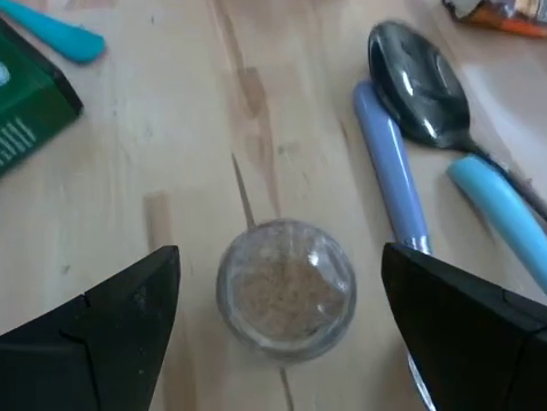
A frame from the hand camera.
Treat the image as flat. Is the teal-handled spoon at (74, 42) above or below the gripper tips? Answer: above
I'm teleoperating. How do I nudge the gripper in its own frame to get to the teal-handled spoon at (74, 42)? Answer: 10.8 cm to the left, 6.6 cm up, 12.2 cm forward
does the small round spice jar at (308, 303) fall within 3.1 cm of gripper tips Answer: yep
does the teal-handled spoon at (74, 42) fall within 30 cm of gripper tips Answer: yep
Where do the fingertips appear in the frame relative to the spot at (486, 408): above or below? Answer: above
